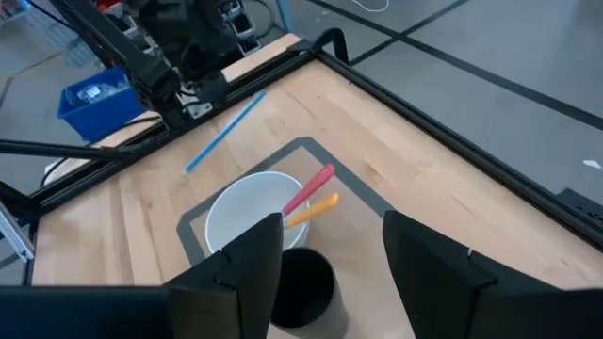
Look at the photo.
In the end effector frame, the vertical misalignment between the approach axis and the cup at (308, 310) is 0.234 m down.
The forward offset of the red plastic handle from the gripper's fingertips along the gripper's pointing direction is 0.263 m.
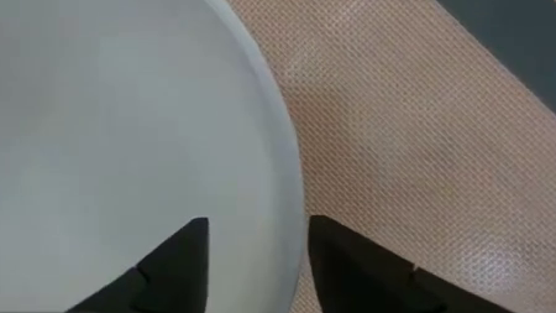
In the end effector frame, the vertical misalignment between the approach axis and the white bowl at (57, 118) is 0.013 m up.
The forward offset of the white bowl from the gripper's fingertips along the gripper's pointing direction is 0.071 m.
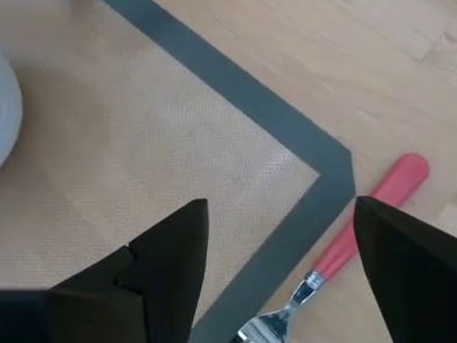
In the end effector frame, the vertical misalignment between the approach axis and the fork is 0.133 m down.
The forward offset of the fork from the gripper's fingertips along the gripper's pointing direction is 0.078 m.
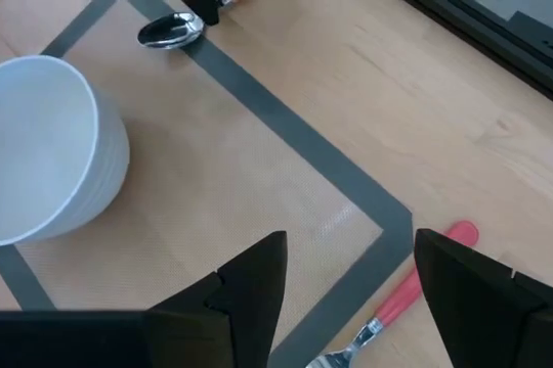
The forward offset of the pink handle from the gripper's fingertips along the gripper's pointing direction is 0.119 m.
